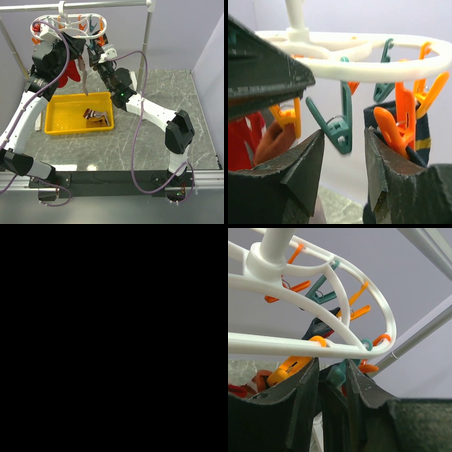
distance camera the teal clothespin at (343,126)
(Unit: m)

0.136

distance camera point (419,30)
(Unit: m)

0.392

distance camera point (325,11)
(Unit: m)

0.514

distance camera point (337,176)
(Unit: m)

0.639

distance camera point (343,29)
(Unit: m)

0.498

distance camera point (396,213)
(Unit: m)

0.058

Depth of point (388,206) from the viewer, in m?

0.064

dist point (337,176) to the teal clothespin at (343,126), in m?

0.546

